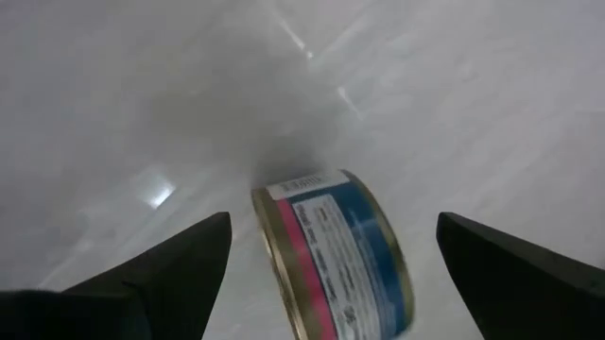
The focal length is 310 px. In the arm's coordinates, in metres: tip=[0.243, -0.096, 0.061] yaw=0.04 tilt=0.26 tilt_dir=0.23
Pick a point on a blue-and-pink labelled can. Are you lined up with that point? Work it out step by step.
Blue-and-pink labelled can: pixel (331, 249)
Where the gripper would land: (331, 220)
Offset right in the image ≈ -0.002 m
Offset up in the image ≈ -0.008 m
Image right, in the arm's axes = (cos(yaw), sin(yaw)) = (cos(0.04), sin(0.04)) = (0.999, 0.040)
Image up, in the arm's axes = (-sin(yaw), cos(yaw)) = (-0.040, 0.999)
Move = offset right · image right + offset up · image up = -0.002 · (0.999, 0.040) + (-0.008) · (-0.040, 0.999) = (-0.002, -0.008) m
Goal = tip + move = (0.243, -0.096) + (-0.002, -0.008) = (0.241, -0.104) m
Length of the move = √((-0.002)² + (-0.008)²) = 0.008 m
Lined up (within 0.02 m)? 0.008 < 0.02, so yes
